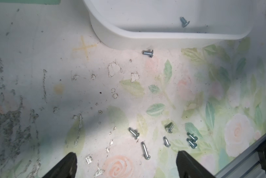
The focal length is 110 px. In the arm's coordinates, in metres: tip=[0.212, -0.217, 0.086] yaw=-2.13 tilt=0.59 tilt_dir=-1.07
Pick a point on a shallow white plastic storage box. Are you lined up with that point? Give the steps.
Shallow white plastic storage box: pixel (161, 35)
Going straight down, the gripper lands at: (112, 126)
Error right in the image ≈ 0.039 m
Error up in the image ≈ 0.103 m
Image right, in the arm's axes = (cos(yaw), sin(yaw)) = (cos(-2.13), sin(-2.13)) = (-0.531, -0.848)
Image up, in the arm's axes = (-sin(yaw), cos(yaw)) = (0.848, -0.531)
Move = error right * image right + error up * image up = 0.039 * (-0.531, -0.848) + 0.103 * (0.848, -0.531) = (0.067, -0.088) m
New position = tip + move = (0.212, -0.217) + (0.067, -0.088) = (0.279, -0.305) m
Distance to move = sqrt(0.067^2 + (-0.088)^2) = 0.111 m
Lined up (within 0.02 m)? 0.111 >= 0.02, so no
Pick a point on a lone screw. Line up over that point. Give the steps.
Lone screw: pixel (148, 53)
Going straight down, the gripper lands at: (112, 126)
Error right in the image ≈ 0.057 m
Error up in the image ≈ 0.107 m
Image right, in the arm's axes = (cos(yaw), sin(yaw)) = (cos(-2.13), sin(-2.13)) = (-0.531, -0.848)
Image up, in the arm's axes = (-sin(yaw), cos(yaw)) = (0.848, -0.531)
Move = error right * image right + error up * image up = 0.057 * (-0.531, -0.848) + 0.107 * (0.848, -0.531) = (0.060, -0.105) m
New position = tip + move = (0.212, -0.217) + (0.060, -0.105) = (0.272, -0.322) m
Distance to move = sqrt(0.060^2 + (-0.105)^2) = 0.121 m
Lined up already (within 0.02 m)? 0.121 >= 0.02, so no
